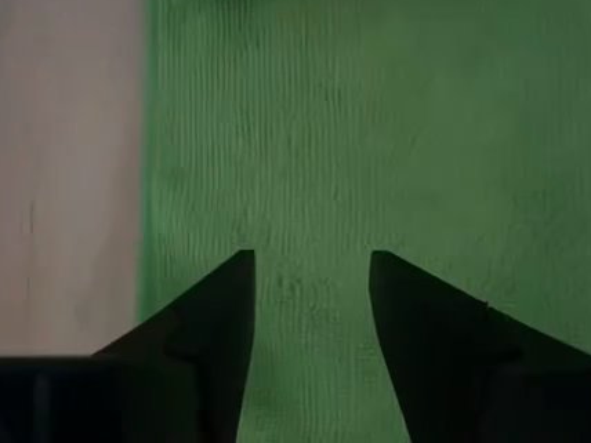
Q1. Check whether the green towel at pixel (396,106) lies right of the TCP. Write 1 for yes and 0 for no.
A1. 1

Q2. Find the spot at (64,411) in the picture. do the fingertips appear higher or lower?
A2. higher

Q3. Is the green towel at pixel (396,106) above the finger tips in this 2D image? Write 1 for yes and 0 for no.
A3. 1

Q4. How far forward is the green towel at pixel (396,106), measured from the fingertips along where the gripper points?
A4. 5.3 cm

